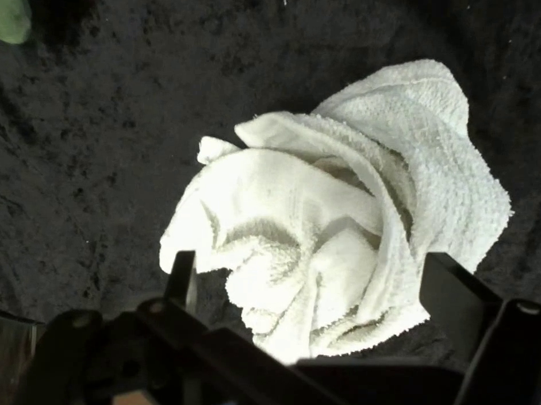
Query: Quick check: width of the terry cloth @ (310, 200)?
(A) 280 mm
(B) 146 mm
(C) 536 mm
Result: (B)
